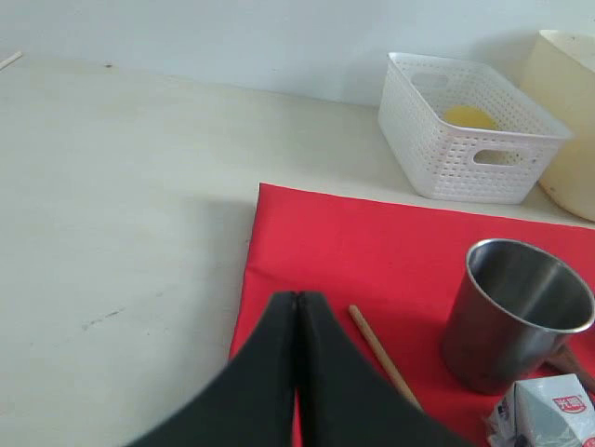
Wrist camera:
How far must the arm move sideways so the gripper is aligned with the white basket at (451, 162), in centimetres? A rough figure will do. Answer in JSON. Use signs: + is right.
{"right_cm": 15}
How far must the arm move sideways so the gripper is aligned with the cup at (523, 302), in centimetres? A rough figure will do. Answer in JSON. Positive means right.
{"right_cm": 16}
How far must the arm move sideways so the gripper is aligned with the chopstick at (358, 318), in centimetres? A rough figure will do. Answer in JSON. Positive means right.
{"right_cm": 4}
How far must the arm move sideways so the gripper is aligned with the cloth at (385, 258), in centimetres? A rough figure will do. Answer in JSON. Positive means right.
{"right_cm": 7}
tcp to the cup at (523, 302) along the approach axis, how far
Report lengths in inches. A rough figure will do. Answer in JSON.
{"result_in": 7}
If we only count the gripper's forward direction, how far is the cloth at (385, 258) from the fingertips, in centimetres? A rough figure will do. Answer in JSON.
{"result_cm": 25}
